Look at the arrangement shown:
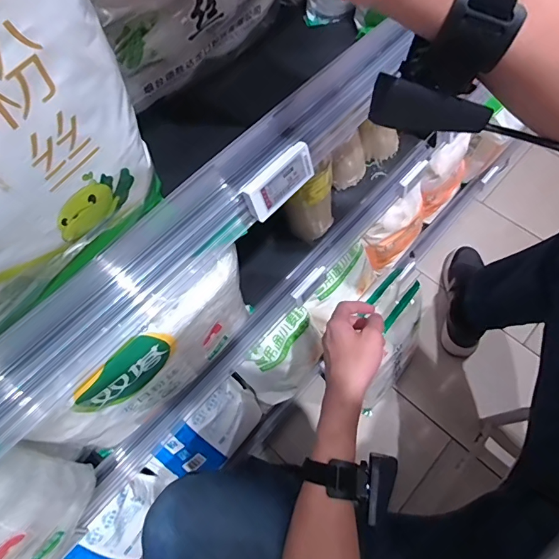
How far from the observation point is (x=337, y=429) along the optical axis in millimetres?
439

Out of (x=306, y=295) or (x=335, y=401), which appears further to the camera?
(x=306, y=295)

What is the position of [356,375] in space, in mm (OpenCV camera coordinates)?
(86, 107, 463)

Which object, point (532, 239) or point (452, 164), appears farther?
point (532, 239)

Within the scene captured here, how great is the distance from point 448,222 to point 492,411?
515 millimetres

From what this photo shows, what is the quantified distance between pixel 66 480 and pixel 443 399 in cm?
78.6

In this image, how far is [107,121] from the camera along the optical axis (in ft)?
0.650

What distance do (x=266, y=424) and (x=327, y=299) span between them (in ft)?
1.144

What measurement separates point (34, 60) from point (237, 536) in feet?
1.440

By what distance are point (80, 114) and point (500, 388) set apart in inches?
40.52

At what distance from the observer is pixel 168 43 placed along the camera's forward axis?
1.097 feet

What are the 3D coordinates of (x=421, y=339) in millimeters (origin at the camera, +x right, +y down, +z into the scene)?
(349, 148, 1021)

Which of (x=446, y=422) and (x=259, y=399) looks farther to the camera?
(x=446, y=422)

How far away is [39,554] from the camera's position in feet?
1.360

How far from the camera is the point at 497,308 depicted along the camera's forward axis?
2.755 ft

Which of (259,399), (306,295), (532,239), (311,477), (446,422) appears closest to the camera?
(311,477)

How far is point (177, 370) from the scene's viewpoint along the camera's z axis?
1.388ft

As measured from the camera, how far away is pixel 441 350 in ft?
3.291

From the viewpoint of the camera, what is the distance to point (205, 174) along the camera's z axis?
34.0cm

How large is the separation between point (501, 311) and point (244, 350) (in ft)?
1.734

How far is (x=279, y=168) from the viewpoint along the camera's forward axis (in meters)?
0.347

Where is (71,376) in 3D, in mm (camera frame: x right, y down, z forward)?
(-168, 79, 336)

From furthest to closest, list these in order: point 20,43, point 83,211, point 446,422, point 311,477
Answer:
point 446,422 > point 311,477 > point 83,211 > point 20,43
